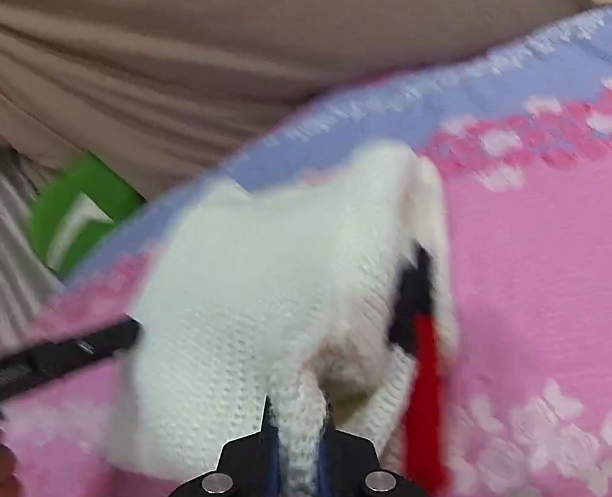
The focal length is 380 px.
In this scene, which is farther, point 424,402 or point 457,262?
point 457,262

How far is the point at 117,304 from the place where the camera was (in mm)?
524

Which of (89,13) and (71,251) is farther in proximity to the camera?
(71,251)

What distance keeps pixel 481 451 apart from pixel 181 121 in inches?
32.03

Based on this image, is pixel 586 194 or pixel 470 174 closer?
pixel 586 194

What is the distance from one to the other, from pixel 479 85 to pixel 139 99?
66.0 cm

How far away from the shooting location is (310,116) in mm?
613

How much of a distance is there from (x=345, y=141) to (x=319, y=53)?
22.5 centimetres

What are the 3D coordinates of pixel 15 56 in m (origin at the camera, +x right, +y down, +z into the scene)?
(-0.681, -0.502, 0.632)

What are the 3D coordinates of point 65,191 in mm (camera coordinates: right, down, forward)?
(-664, -184, 905)

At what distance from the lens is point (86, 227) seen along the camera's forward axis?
35.53 inches

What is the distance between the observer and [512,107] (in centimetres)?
34.4

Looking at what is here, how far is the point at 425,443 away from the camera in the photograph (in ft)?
0.468

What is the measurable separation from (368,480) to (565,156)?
29.8 cm

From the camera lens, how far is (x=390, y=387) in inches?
5.87

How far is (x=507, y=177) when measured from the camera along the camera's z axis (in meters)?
0.272

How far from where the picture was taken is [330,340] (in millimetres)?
135
